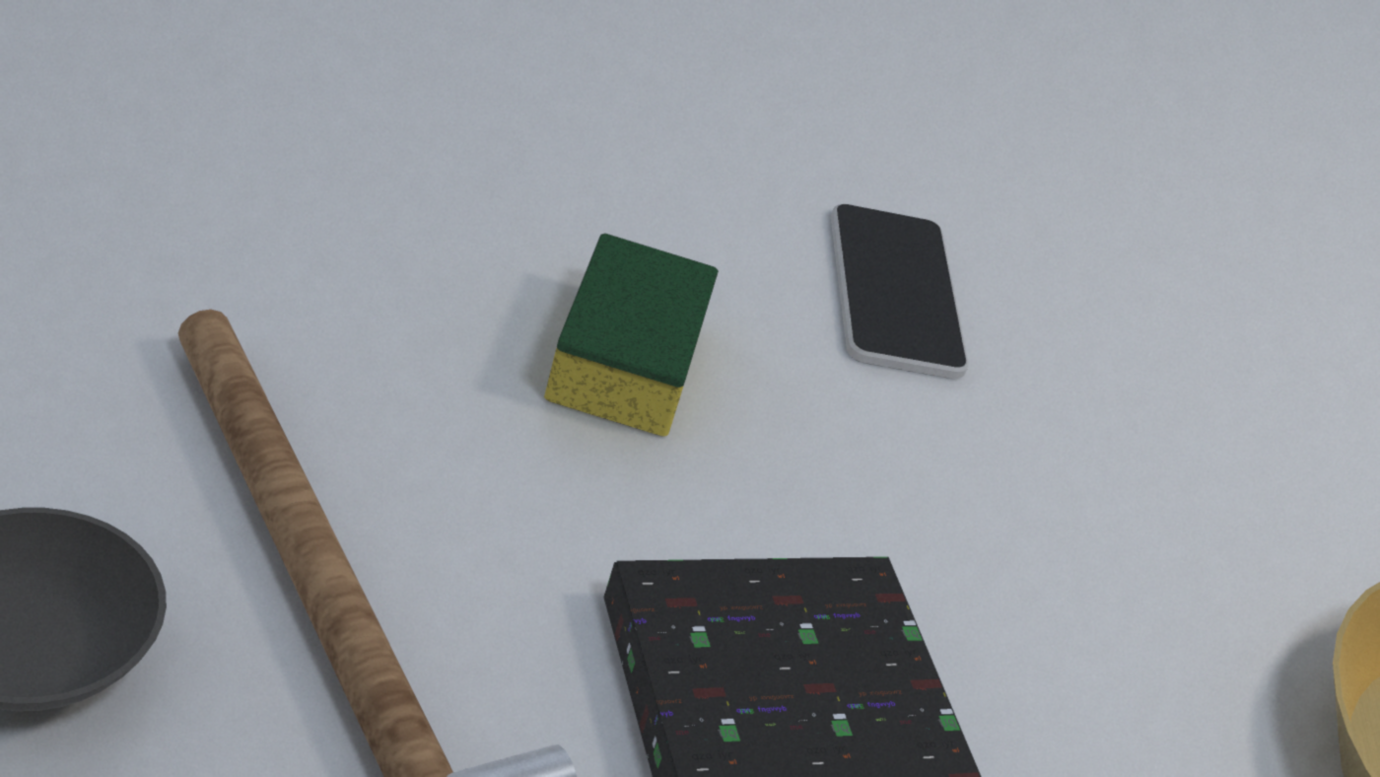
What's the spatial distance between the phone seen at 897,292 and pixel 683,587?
30.4 centimetres
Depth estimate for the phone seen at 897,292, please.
108.3 centimetres
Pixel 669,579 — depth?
84.6 centimetres
